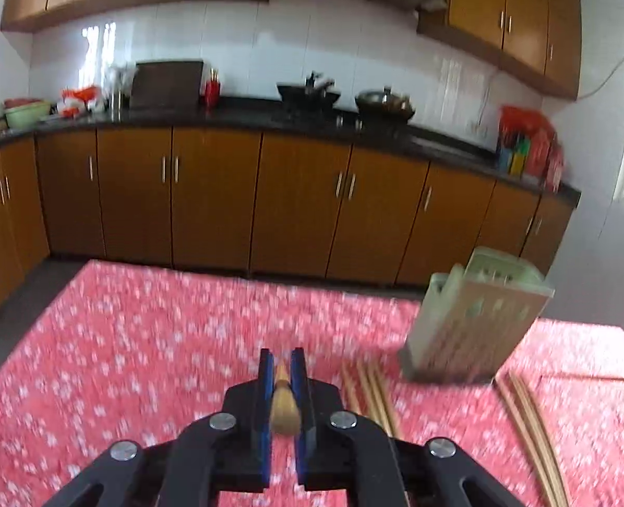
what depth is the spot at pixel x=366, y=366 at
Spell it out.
thirteen inches
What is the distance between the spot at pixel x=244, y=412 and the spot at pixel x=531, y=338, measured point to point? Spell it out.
twenty-one inches
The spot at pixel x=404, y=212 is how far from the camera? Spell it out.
fifty-seven inches
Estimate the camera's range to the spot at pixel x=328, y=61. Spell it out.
sixty-two inches
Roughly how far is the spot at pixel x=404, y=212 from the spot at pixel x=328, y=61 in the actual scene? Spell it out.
thirty-eight inches
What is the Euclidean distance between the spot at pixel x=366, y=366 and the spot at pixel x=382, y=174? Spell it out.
forty-six inches
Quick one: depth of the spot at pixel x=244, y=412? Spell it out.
three inches
